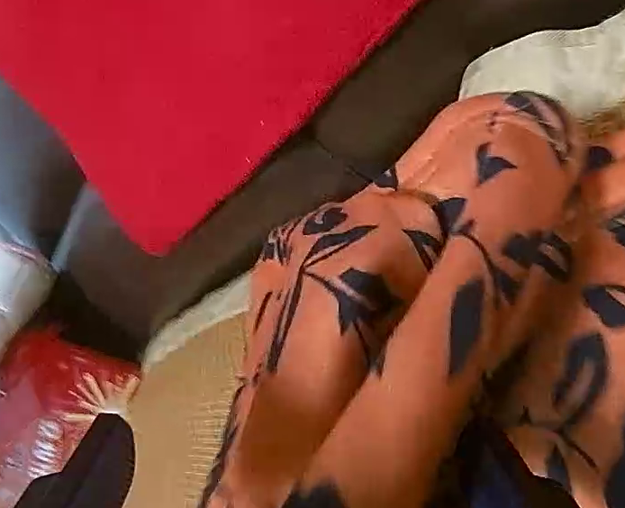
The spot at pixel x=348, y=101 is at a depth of 29.6 cm.
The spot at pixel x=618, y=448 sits 10.6 cm from the camera.
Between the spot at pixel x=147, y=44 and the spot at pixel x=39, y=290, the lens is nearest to the spot at pixel x=147, y=44.
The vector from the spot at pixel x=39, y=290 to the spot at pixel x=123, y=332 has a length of 11.8 cm.
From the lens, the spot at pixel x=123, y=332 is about 65.4 cm away.
